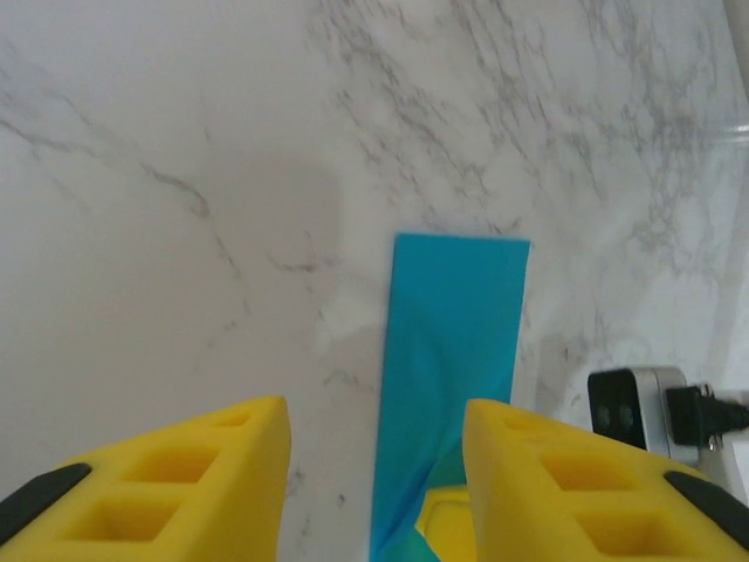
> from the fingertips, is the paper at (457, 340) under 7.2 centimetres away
nope
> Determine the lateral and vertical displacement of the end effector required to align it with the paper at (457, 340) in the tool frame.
right: 3.4 centimetres, down: 5.0 centimetres
